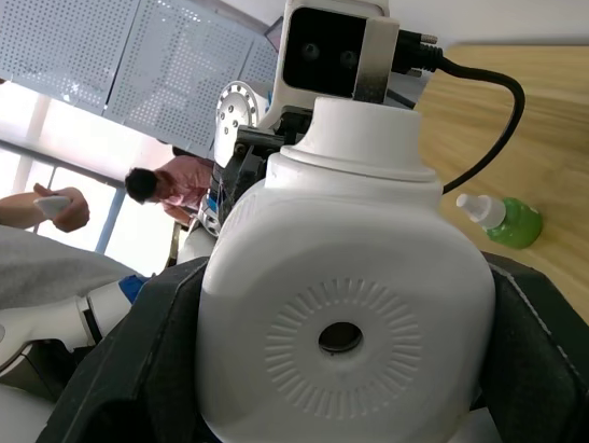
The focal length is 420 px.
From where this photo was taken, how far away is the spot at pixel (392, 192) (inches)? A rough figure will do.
3 inches
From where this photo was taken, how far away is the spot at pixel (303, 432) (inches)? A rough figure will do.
3 inches
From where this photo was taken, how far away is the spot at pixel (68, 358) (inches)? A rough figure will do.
13 inches
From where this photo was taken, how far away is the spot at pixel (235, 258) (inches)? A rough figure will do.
3 inches
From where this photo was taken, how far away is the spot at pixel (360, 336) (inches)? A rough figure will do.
3 inches
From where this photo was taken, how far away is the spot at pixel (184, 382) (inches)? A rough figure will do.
3 inches
